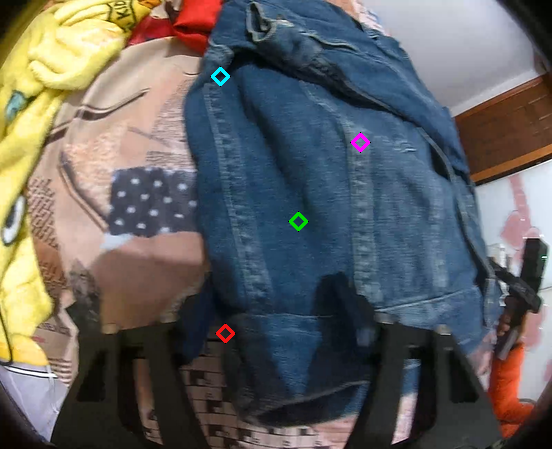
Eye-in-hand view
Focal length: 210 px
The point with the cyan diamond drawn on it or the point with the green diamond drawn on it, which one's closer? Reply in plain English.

Of the point with the green diamond drawn on it and the point with the cyan diamond drawn on it, the camera is closer to the point with the green diamond drawn on it.

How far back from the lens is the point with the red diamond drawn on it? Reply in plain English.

The point with the red diamond drawn on it lies at roughly 0.101m from the camera.

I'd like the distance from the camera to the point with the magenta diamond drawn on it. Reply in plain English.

The point with the magenta diamond drawn on it is at a depth of 0.122m.

